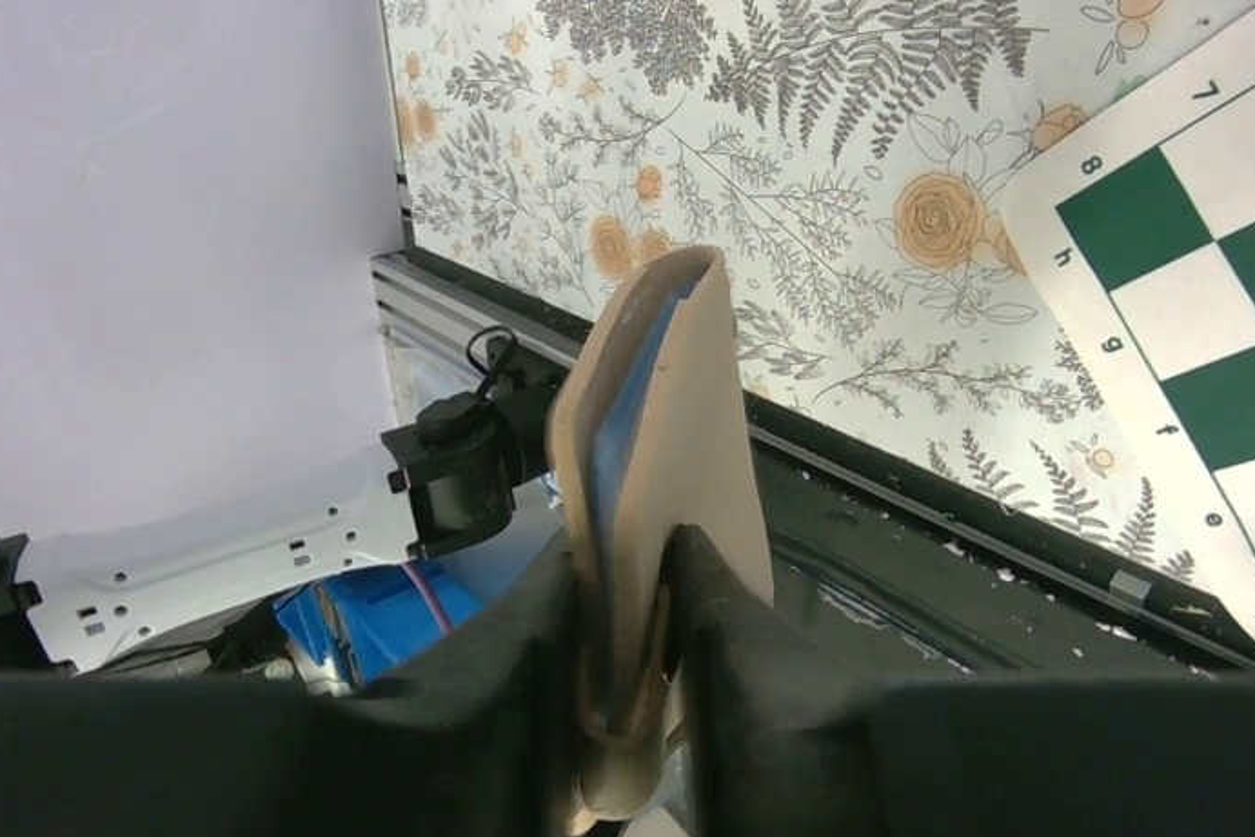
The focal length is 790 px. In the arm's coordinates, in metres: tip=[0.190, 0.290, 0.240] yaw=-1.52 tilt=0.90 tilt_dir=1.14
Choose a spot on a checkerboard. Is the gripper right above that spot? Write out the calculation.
Checkerboard: at (1203, 218)
Going straight down, the gripper lands at: (1112, 284)
Error right in the picture ≈ 0.020 m
Error up in the picture ≈ 0.028 m
Picture right, in the arm's axes = (cos(yaw), sin(yaw)) = (cos(-1.52), sin(-1.52)) = (0.051, -0.999)
Picture up, in the arm's axes = (-sin(yaw), cos(yaw)) = (0.999, 0.051)
Move = error right × picture right + error up × picture up = 0.020 × (0.051, -0.999) + 0.028 × (0.999, 0.051) = (0.029, -0.019) m
New position = tip + move = (0.190, 0.290) + (0.029, -0.019) = (0.219, 0.271) m
Distance to move = √(0.029² + (-0.019)²) = 0.035 m
Lined up (within 0.02 m)? 0.035 ≥ 0.02, so no
